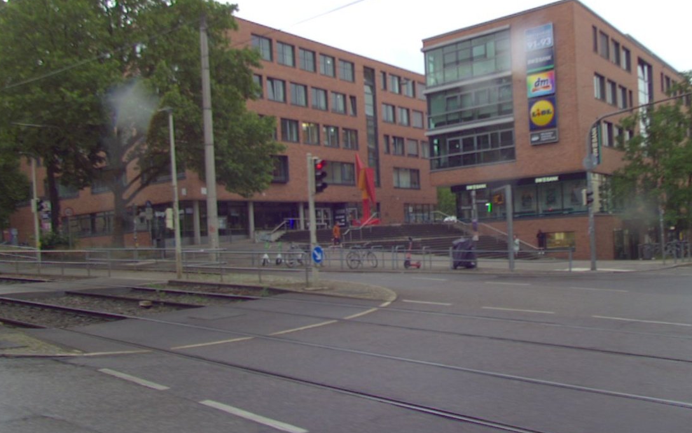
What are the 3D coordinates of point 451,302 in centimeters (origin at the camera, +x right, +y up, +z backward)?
(208, -164, -1238)

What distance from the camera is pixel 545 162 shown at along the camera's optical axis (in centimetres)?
4349

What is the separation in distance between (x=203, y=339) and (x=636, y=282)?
42.6 feet

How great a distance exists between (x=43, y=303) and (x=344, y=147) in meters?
47.7

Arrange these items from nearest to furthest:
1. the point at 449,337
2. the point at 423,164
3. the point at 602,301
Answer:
the point at 449,337 < the point at 602,301 < the point at 423,164

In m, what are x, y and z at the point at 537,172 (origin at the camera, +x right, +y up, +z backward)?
(13.35, 2.95, -43.85)

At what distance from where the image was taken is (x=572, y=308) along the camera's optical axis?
435 inches

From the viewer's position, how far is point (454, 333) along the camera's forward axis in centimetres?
896

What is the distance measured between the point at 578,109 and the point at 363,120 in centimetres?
2598

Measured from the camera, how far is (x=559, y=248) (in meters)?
44.8

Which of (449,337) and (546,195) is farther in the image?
(546,195)

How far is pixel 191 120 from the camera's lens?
31657 millimetres

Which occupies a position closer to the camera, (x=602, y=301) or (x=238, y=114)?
(x=602, y=301)

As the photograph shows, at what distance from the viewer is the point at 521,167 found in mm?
44595

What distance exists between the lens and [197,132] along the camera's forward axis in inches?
1319

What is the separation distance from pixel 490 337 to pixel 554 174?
1530 inches

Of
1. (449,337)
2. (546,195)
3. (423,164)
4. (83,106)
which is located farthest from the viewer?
(423,164)

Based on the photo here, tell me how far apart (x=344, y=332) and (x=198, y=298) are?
786 centimetres

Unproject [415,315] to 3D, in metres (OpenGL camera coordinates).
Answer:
(1.20, -1.65, -10.79)

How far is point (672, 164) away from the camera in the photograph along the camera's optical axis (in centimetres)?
3759

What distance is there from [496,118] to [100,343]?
132ft

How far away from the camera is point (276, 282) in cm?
1657

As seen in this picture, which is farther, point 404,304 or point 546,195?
point 546,195
